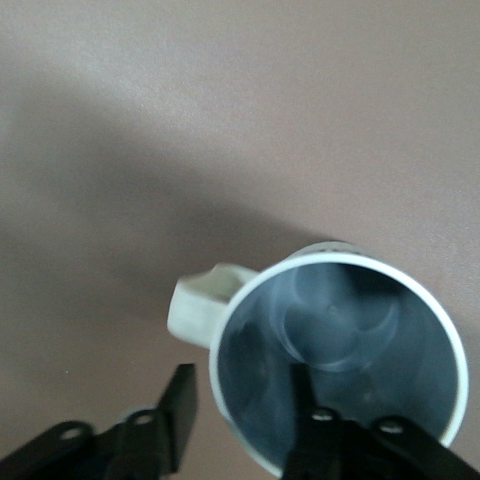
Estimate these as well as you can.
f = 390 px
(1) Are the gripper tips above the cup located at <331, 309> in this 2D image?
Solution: No.
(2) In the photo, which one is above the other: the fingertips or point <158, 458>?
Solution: The fingertips.
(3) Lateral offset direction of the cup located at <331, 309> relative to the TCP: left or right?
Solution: Right.
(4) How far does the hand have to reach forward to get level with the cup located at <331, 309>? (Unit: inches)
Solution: 1.8 inches.
